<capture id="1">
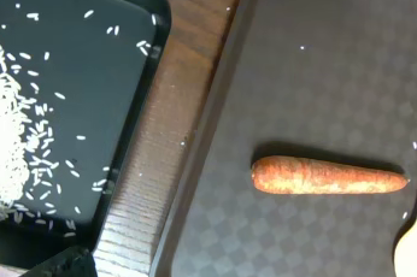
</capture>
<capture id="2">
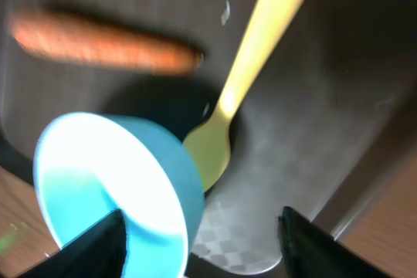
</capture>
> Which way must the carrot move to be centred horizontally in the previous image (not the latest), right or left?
left
